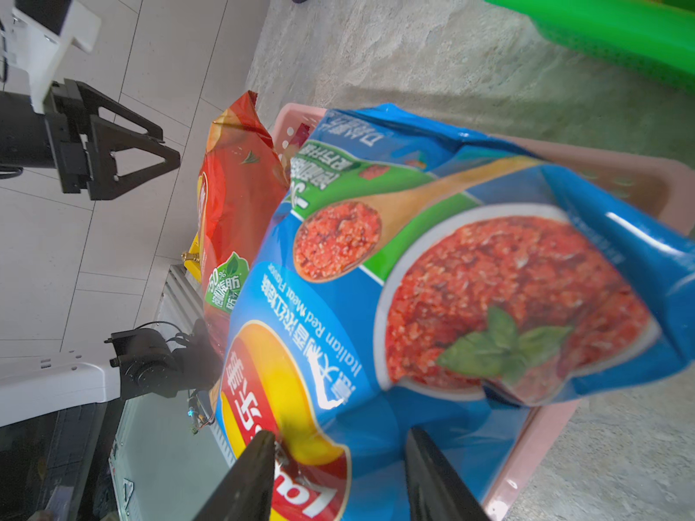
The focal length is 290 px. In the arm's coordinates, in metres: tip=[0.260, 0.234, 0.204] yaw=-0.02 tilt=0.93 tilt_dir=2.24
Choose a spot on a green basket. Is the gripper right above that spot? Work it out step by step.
Green basket: at (652, 28)
Spot straight below the gripper: (342, 441)
Offset right in the picture ≈ 0.103 m
Offset up in the picture ≈ 0.160 m
Picture right, in the arm's axes = (cos(yaw), sin(yaw)) = (cos(-0.02), sin(-0.02)) = (1.000, -0.020)
Picture up, in the arm's axes = (-sin(yaw), cos(yaw)) = (0.020, 1.000)
Move = offset right × picture right + offset up × picture up = 0.103 × (1.000, -0.020) + 0.160 × (0.020, 1.000) = (0.106, 0.158) m
Target = tip + move = (0.260, 0.234) + (0.106, 0.158) = (0.366, 0.392) m
Length of the move = √(0.106² + 0.158²) = 0.190 m
Lined up (within 0.02 m)? 0.190 ≥ 0.02, so no
